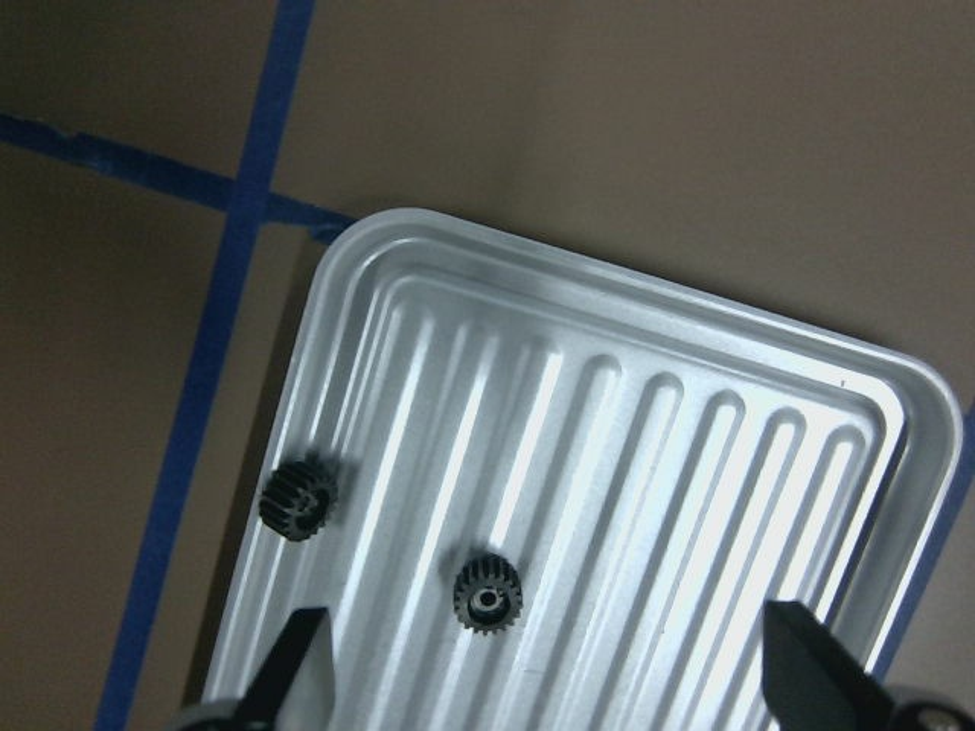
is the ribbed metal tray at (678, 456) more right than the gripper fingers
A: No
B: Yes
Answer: B
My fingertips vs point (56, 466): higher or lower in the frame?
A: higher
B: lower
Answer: B
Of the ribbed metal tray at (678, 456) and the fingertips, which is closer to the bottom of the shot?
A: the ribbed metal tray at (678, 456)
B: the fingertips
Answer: B
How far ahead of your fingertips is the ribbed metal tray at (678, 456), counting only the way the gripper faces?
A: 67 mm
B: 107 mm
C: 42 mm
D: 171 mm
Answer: A
